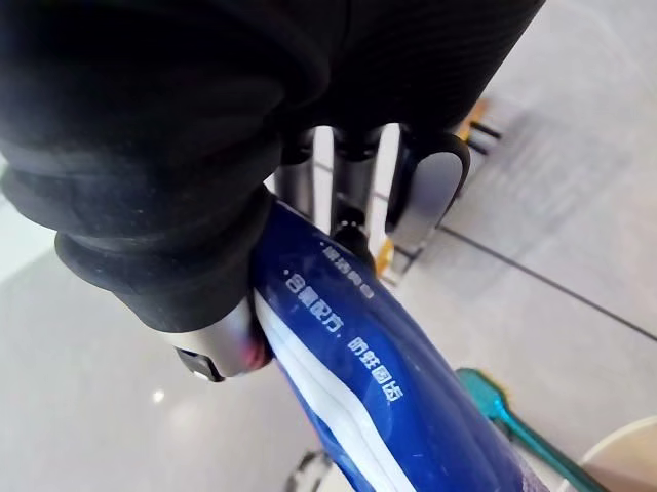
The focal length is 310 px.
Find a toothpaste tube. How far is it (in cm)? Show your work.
Location: (446, 445)
Edge pixels: (313, 424), (425, 336)
Size in pixels = √((425 − 313)² + (424 − 336)²) = 142 px
Physical size ≈ 4.7 cm
Depth = focal length × physical size ÷ size in pixels = 310 × 4.7 ÷ 142 = 10.3 cm
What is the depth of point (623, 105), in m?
0.281
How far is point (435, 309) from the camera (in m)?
0.628
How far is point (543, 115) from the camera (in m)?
0.323
